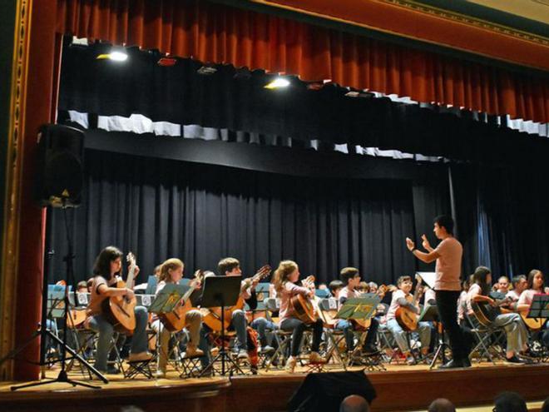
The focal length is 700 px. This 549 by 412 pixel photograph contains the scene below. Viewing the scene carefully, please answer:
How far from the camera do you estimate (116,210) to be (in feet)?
44.5

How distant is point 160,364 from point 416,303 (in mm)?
4867

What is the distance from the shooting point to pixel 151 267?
45.3 feet

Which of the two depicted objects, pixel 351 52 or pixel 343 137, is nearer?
pixel 351 52

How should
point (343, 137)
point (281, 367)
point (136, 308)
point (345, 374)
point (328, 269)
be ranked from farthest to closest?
point (328, 269)
point (343, 137)
point (281, 367)
point (136, 308)
point (345, 374)

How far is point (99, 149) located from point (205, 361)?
5990mm

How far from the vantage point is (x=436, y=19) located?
8.27 m

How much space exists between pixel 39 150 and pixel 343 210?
11.4 metres

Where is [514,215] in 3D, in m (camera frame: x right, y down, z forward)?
(5.59, 0.23, 16.55)

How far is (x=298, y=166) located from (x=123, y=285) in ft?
27.2

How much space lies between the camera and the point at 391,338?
11532mm

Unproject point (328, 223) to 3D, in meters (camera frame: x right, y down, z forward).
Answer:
(1.25, 0.41, 16.35)

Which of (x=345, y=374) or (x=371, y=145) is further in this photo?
(x=371, y=145)

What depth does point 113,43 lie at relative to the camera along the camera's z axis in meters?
6.80

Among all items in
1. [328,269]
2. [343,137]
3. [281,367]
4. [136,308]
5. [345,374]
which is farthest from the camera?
[328,269]

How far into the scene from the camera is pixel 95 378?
6743 mm

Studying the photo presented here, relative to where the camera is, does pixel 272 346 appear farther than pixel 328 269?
No

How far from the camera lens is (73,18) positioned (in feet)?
21.4

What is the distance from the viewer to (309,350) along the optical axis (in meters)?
9.20

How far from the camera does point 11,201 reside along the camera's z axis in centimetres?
573

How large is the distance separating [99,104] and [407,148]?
16.9 ft

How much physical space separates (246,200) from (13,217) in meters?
9.71

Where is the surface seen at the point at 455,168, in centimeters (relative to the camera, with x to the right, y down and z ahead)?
(412, -85, 1611)
